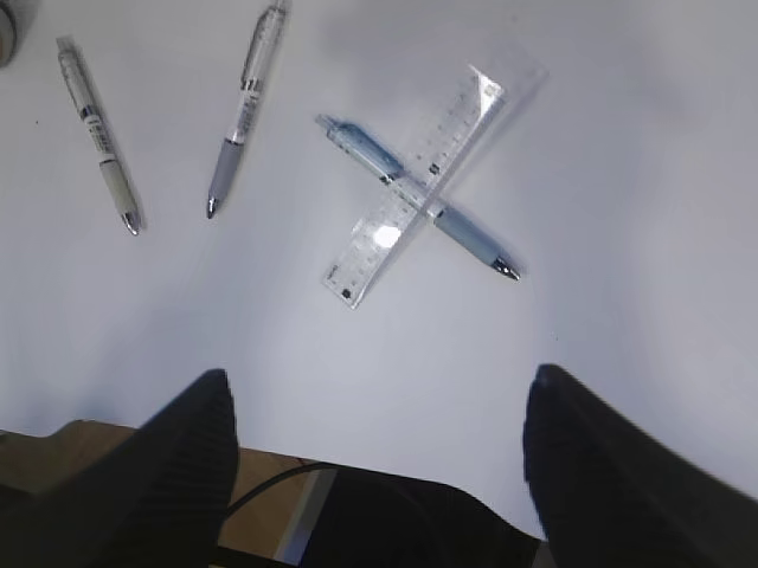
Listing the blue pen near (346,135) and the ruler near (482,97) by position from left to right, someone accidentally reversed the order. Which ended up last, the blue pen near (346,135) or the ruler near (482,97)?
The blue pen

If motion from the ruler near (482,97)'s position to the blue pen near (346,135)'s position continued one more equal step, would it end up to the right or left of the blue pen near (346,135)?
Left

